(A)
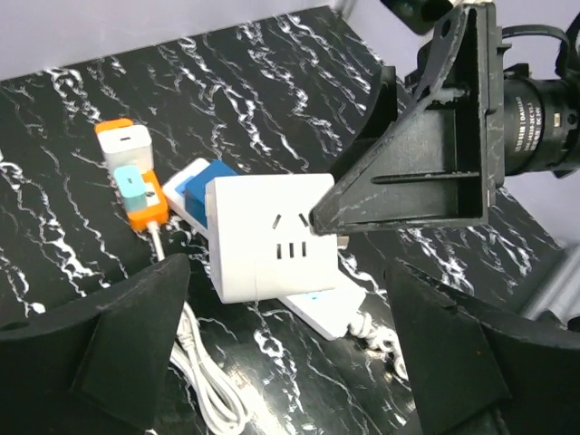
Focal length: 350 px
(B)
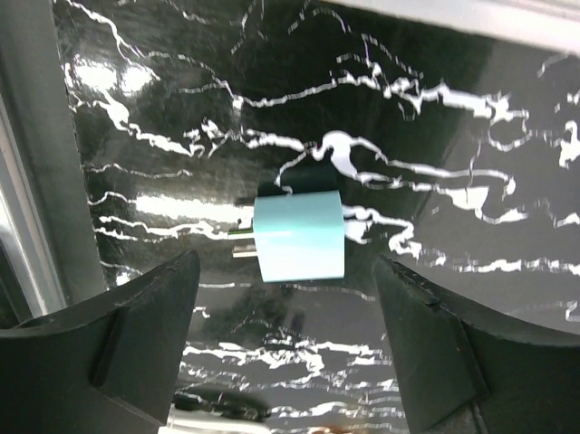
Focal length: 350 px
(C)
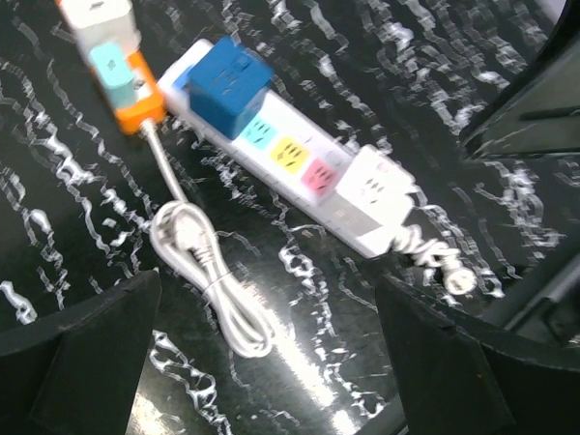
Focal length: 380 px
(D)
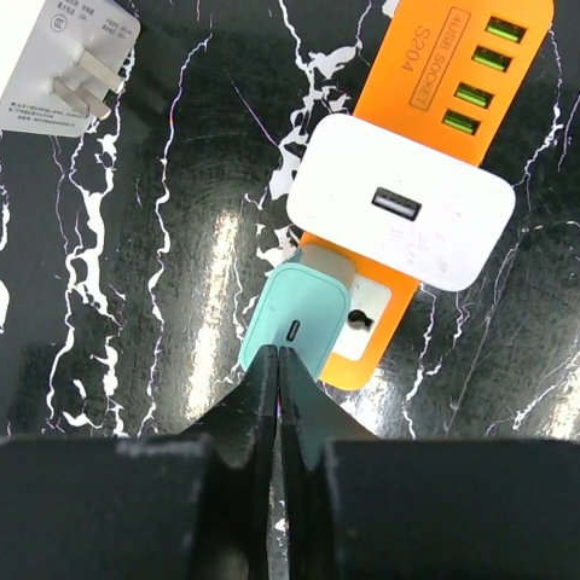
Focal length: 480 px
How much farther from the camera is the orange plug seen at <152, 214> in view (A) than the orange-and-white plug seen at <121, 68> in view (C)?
4.1 in
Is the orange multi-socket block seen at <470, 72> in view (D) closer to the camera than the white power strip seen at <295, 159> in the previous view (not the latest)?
Yep
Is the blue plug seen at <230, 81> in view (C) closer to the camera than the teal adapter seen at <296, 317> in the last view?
Nope
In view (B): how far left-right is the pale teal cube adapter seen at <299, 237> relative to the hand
Right: 0.2 in
